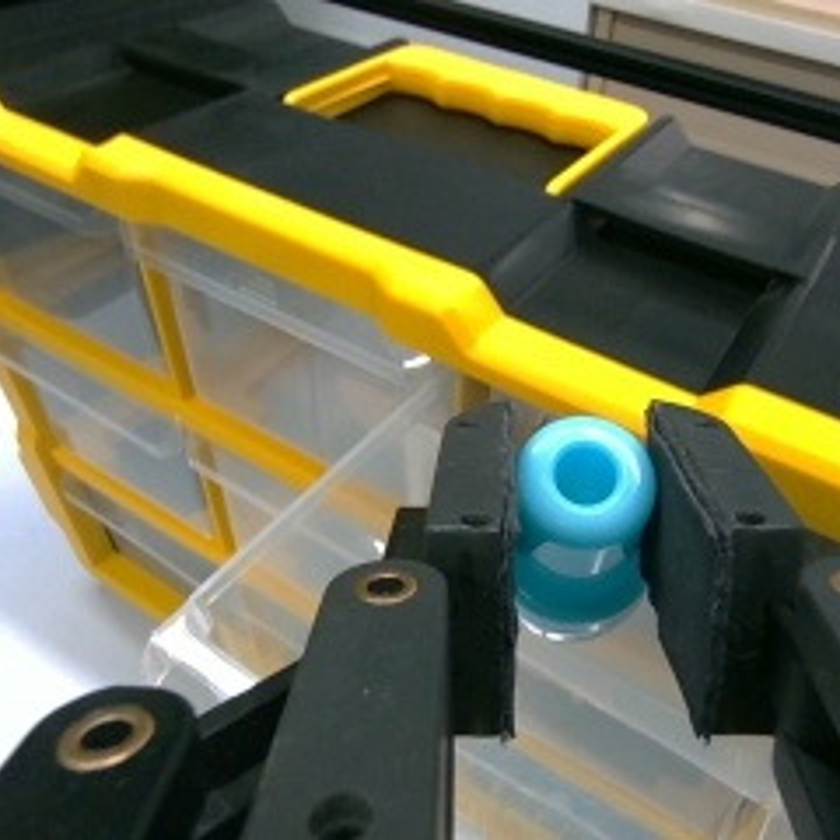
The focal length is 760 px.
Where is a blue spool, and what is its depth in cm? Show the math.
Pixel: (586, 481)
Edge pixels: (581, 636), (588, 419)
Size in the image = √((588 - 581)² + (636 - 419)²) = 217 px
Real size ≈ 2.8 cm
Depth = focal length × real size / size in the image = 760 × 2.8 / 217 = 9.8 cm
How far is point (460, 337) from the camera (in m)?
0.177
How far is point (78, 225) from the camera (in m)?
0.234
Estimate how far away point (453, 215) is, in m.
0.206
